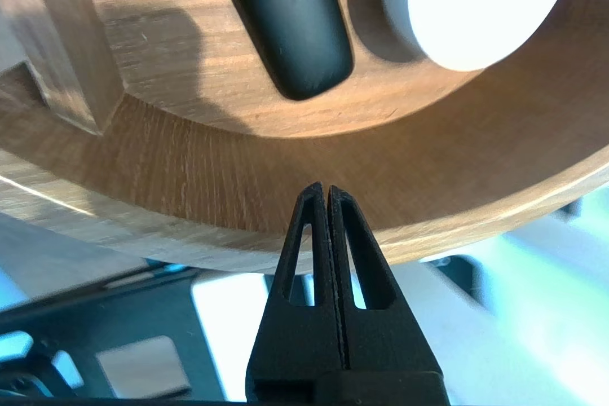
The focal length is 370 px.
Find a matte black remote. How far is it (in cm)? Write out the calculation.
Position in the image: (296, 27)
Edge pixels: (260, 54), (342, 17)
Size in the image = √((342 - 260)² + (54 - 17)²) = 90 px
True size ≈ 4.7 cm
Depth = focal length · true size / size in the image = 370 · 4.7 / 90 = 19.3 cm
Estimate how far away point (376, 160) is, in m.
0.201
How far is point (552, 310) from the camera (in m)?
0.211
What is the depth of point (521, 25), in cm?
16.4
